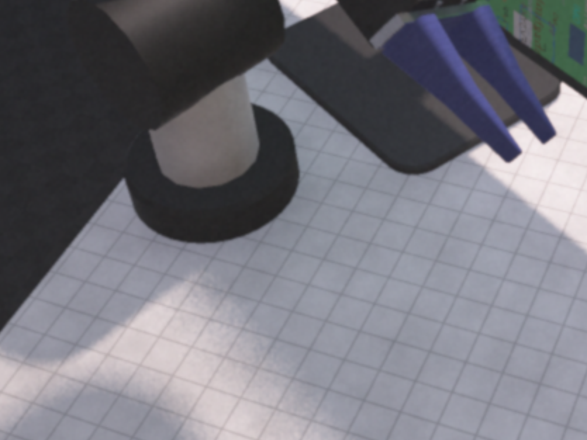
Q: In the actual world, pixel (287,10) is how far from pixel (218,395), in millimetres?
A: 419 mm
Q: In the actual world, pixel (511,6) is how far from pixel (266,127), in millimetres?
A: 213 mm
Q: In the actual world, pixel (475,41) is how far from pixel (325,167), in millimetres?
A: 318 mm
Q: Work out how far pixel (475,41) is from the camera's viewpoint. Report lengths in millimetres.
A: 596 mm
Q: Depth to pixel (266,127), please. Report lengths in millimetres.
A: 891 mm
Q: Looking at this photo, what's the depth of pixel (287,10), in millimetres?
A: 1051 mm
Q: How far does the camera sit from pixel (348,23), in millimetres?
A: 1011 mm
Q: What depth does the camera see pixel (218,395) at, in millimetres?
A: 765 mm
